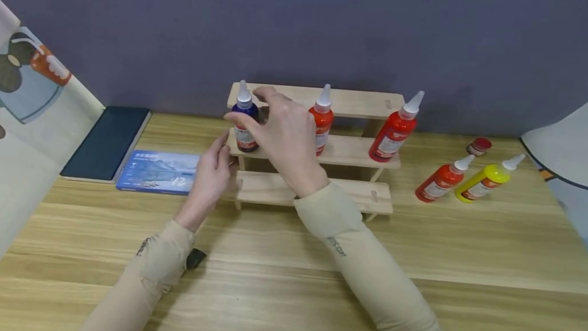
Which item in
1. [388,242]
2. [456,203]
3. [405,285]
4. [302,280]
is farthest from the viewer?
[456,203]

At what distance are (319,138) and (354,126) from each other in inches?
11.98

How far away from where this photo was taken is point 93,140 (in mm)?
542

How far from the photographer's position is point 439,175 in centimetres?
49.3

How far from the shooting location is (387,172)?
0.58m

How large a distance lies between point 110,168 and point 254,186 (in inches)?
11.65

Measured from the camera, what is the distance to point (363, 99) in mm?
470

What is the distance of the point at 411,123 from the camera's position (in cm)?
38.7

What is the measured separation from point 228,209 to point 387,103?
13.81 inches

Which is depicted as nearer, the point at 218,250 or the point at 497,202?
the point at 218,250

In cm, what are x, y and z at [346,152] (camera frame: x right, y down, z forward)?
(8.9, -2.5, 46.4)

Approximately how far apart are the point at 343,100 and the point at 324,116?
104 mm

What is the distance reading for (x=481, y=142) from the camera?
0.62 meters

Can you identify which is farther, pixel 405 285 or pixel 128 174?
pixel 128 174

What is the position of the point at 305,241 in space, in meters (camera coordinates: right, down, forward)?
(0.020, 0.149, 0.479)

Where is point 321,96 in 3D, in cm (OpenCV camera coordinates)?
(3.7, -10.3, 36.0)

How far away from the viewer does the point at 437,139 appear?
660 millimetres

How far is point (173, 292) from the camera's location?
409 millimetres

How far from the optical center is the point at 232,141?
0.46 meters

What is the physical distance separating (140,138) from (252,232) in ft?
1.15

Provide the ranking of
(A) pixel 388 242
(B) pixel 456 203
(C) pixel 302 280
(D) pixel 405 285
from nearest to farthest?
(D) pixel 405 285
(C) pixel 302 280
(A) pixel 388 242
(B) pixel 456 203

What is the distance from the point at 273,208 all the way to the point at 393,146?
242mm

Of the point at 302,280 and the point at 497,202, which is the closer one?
the point at 302,280
